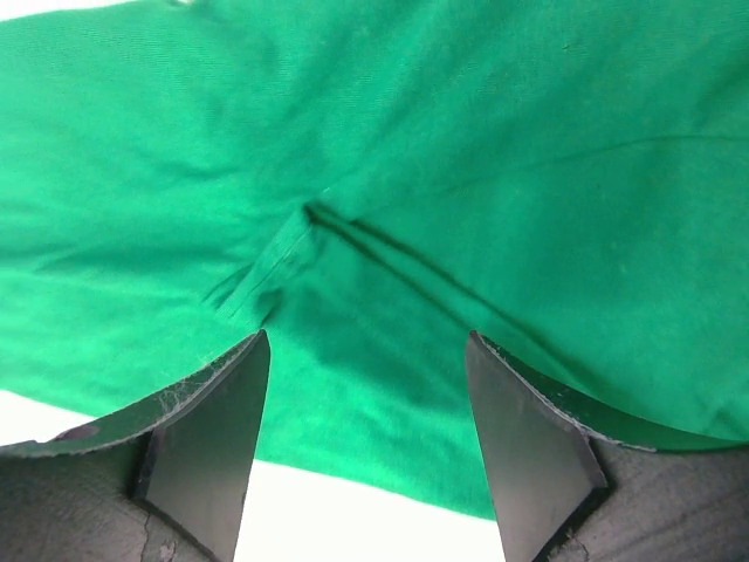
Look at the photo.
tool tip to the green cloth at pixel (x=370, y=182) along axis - 4 centimetres
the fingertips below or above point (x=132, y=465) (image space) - above
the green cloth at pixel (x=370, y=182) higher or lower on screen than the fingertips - higher
